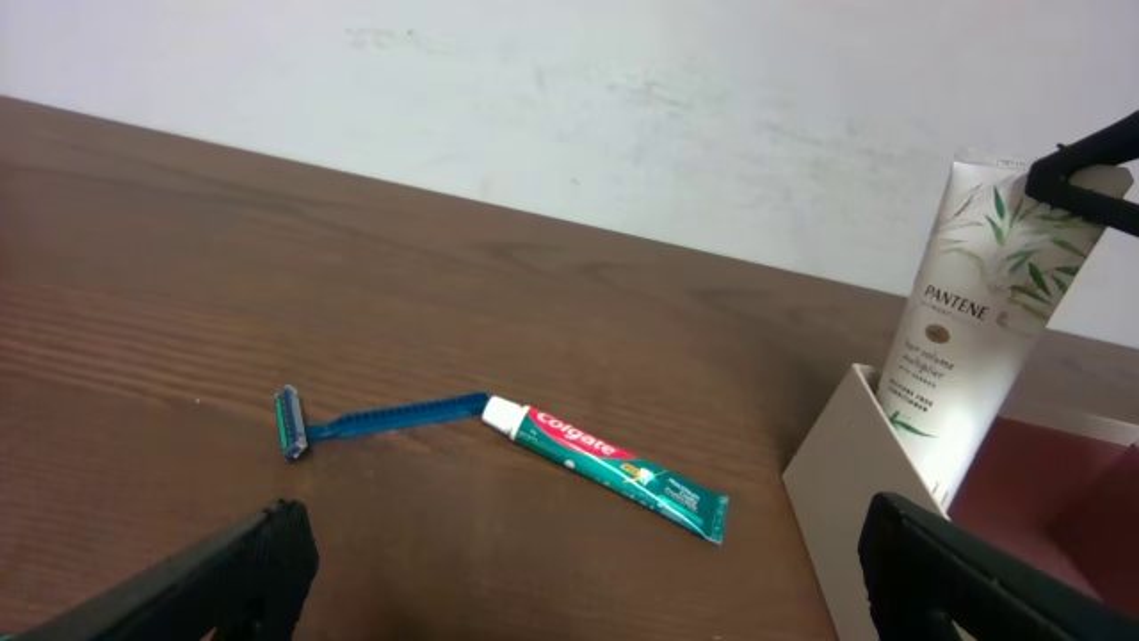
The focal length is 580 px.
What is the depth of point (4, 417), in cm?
27.2
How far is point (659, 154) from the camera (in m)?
0.58
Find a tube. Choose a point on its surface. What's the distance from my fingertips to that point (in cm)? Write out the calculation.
Where the fingertips would meet: at (569, 527), depth ≈ 9.5 cm
Tube: at (607, 463), depth ≈ 31.6 cm
Forward = object depth − fingertip depth = 31.6 − 9.5 = 22.1 cm
Right of the fingertips ≈ 1.9 cm
Down from the fingertips ≈ 4.4 cm
Total distance = √(forward² + right² + down²) = √(22.1² + 1.9² + 4.4²) = 22.6 cm
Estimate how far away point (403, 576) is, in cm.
25.3
